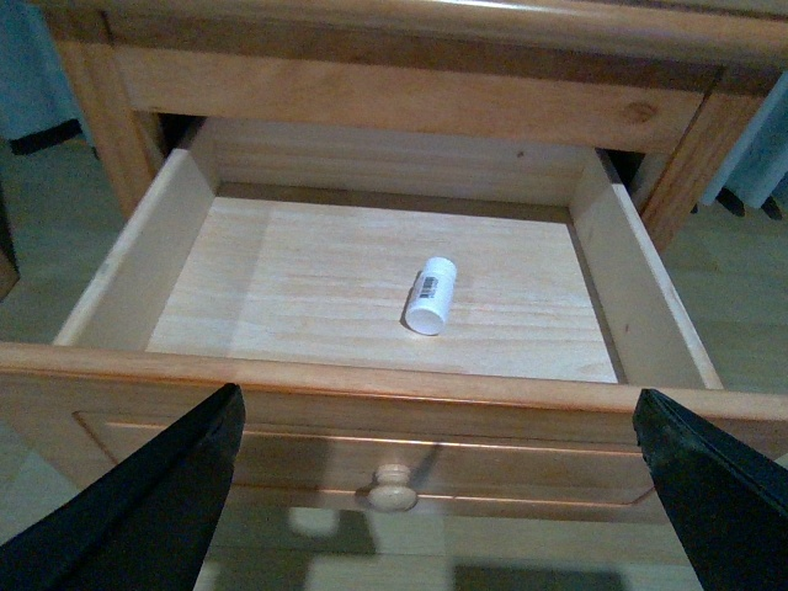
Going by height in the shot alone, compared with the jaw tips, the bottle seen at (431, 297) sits higher.
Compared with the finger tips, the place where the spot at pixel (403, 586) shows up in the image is lower.
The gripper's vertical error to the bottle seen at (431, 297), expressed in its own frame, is 4.0 in down.
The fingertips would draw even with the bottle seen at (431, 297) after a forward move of 8.9 in.
